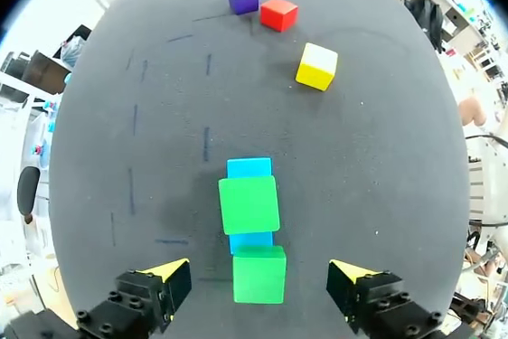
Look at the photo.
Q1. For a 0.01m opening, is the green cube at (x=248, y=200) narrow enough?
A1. no

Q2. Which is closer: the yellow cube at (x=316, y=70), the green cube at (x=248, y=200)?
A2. green cube

